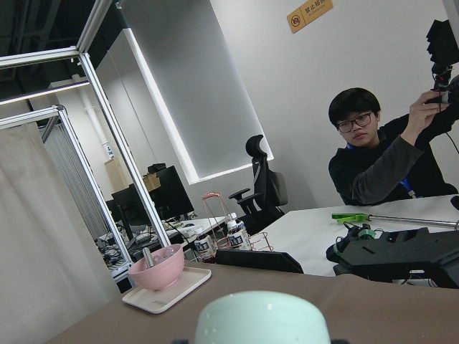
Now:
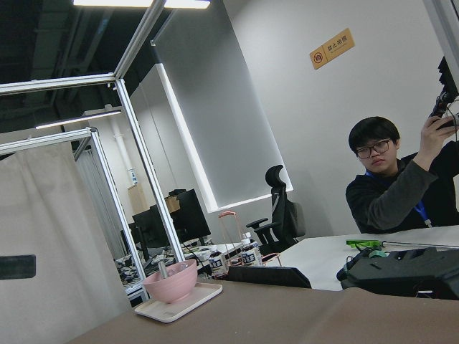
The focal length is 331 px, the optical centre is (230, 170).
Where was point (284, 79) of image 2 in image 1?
[261, 44]
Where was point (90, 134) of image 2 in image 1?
[57, 113]
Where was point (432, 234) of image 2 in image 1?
[417, 206]
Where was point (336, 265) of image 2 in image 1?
[324, 241]
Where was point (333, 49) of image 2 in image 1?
[311, 11]
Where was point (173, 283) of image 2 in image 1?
[160, 271]
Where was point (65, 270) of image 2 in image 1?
[45, 258]
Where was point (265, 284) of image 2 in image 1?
[255, 268]
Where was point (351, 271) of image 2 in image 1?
[344, 255]
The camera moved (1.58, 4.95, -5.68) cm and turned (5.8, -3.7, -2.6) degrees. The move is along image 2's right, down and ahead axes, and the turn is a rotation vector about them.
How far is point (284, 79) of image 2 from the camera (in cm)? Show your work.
In image 1: (261, 44)
Lens distortion: small
Without the rotation = (261, 44) rotated by (-5.8, 3.7, 2.6) degrees = (286, 82)
Disparity in y = 82 - 79 = 3 px, too small to triangulate
Depth by eye ≈ 322.8 cm
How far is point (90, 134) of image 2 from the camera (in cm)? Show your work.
In image 1: (57, 113)
Lens distortion: small
Without the rotation = (57, 113) rotated by (-5.8, 3.7, 2.6) degrees = (87, 141)
Disparity in y = 141 - 134 = 7 px, too small to triangulate
Depth by eye ≈ 196.6 cm
